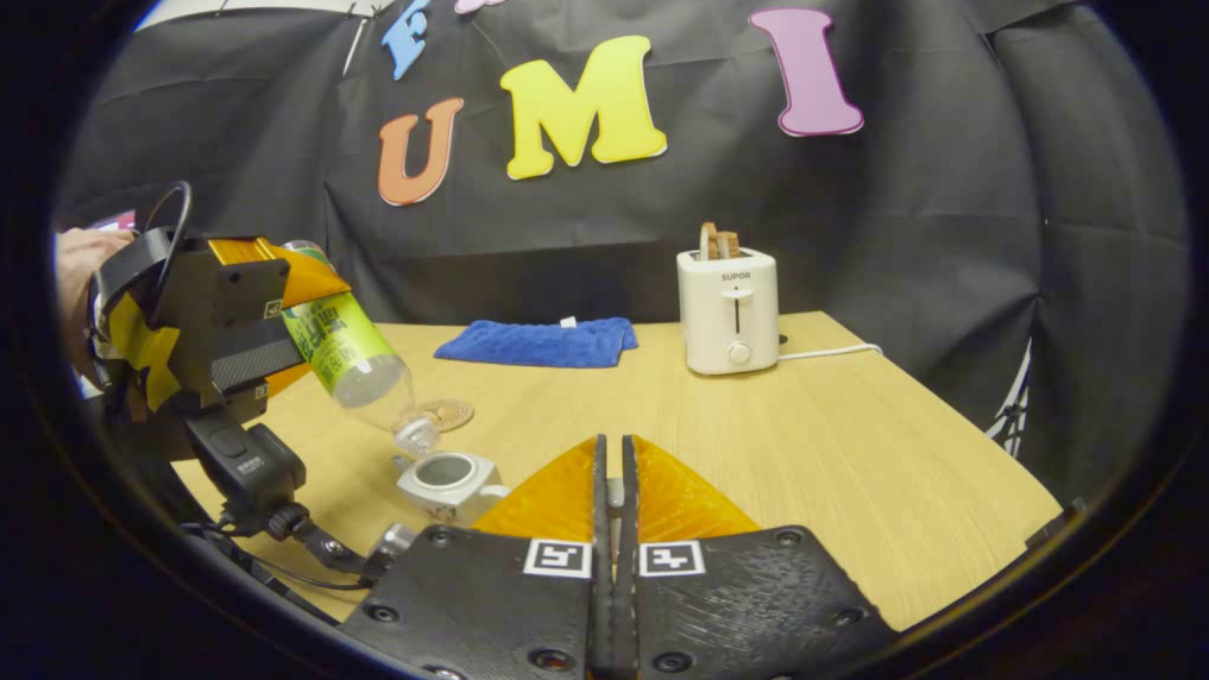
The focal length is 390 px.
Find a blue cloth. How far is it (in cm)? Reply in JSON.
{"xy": [540, 340], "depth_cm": 71.0}
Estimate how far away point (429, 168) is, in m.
0.931
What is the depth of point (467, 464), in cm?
22.8
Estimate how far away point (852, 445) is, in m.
0.280
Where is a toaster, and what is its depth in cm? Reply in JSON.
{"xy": [730, 310], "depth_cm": 47.2}
